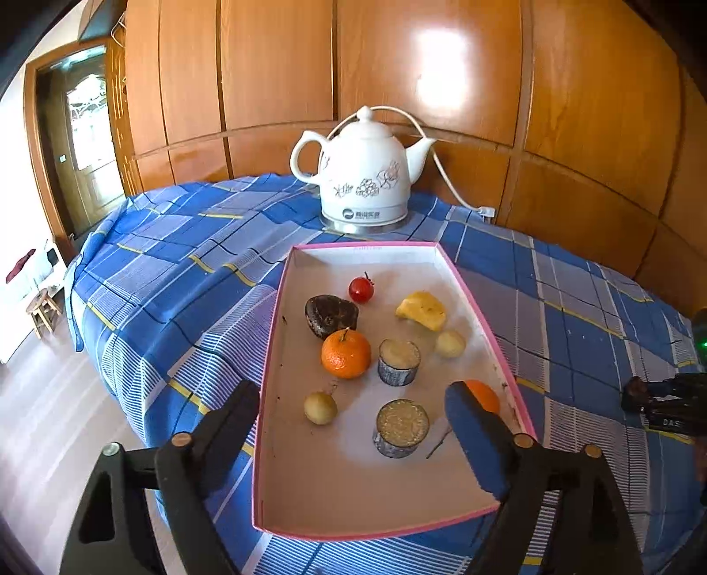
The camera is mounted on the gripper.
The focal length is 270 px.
What is the distance between the camera and point column 311, row 460? A rough figure will do.
=> 17 cm
Depth check: is point column 466, row 465 in front of point column 382, row 140 from the camera's point of view?
=> yes
Quick one: depth of point column 319, row 141? A rough figure will do.
=> 37 cm
